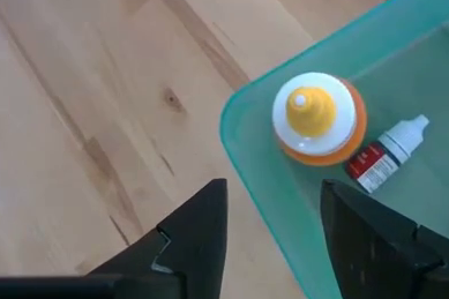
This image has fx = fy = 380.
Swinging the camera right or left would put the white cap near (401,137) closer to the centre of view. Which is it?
right

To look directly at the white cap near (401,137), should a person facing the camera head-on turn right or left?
left

